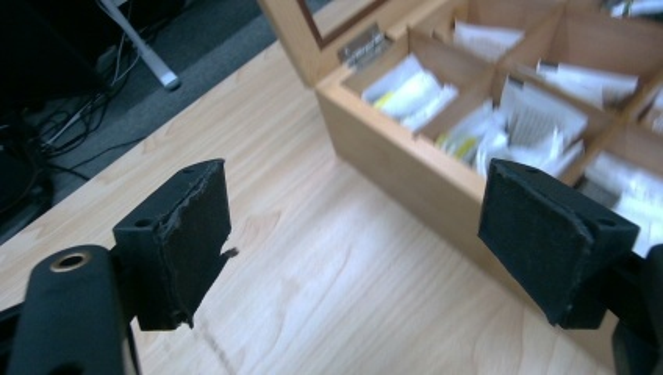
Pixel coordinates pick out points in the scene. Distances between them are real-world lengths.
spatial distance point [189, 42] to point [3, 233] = 110.8 centimeters
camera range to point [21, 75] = 137.1 centimeters
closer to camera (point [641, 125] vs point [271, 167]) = point [641, 125]
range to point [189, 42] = 168.1 centimeters
